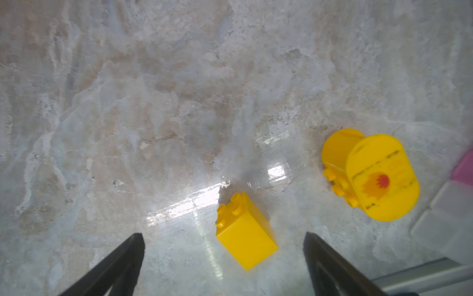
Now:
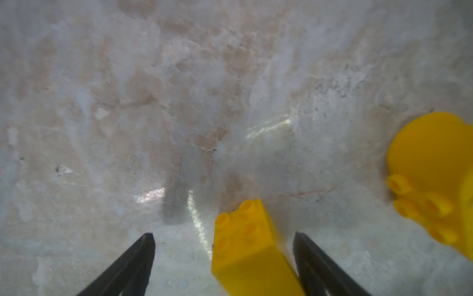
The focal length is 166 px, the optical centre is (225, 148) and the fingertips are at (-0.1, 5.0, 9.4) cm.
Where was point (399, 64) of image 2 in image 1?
[315, 104]
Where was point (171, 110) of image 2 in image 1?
[185, 140]
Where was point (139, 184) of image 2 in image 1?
[166, 189]
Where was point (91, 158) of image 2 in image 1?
[136, 173]
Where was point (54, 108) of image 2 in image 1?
[116, 144]
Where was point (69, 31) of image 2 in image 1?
[128, 102]
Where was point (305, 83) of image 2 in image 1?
[263, 119]
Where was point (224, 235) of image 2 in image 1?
[221, 216]
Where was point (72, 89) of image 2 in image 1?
[127, 132]
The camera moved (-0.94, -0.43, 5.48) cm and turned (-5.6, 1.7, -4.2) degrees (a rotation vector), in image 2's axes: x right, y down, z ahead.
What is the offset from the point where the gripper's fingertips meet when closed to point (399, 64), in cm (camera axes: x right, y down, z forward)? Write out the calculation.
Match in image 1: (315, 104)
Lens distortion: small
With the camera's turn undone = (315, 104) rotated by (5.6, -1.7, 4.2) degrees = (315, 94)
Shift in x = 315 - 399 = -84 px
Pixels from centre = 315 - 225 = 90 px
Depth = (focal length * move right - pixels from centre * move ahead) / shift = (166 * (-0.94) - 90 * 5.48) / (-84) = (-156.04 - 493.2) / (-84) = -649.24 / (-84) = 7.7 cm
Right of the camera ≈ 8.1 cm
Down from the camera ≈ -3.6 cm
From the fingertips = (right, down, depth) - fingertips = (8.1, -3.6, 7.7) - (-0.1, 5.0, 9.4) = (8.2, -8.6, -1.7) cm
Between the fingers? no
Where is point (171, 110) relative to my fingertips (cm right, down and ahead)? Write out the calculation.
Match in image 1: (185, 140)
Lens distortion: small
With the camera's turn undone = (185, 140) rotated by (5.6, -1.7, 4.2) degrees = (181, 120)
Shift in x = 181 - 171 = 10 px
Pixels from centre = 181 - 225 = -44 px
Depth = (focal length * move right - pixels from centre * move ahead) / shift = (166 * (-0.94) - (-44) * 5.48) / 10 = (-156.04 - (-241.12)) / 10 = 85.08 / 10 = 8.5 cm
Right of the camera ≈ -2.7 cm
Down from the camera ≈ -1.8 cm
From the fingertips = (right, down, depth) - fingertips = (-2.7, -1.8, 8.5) - (-0.1, 5.0, 9.4) = (-2.6, -6.8, -0.9) cm
Between the fingers? no
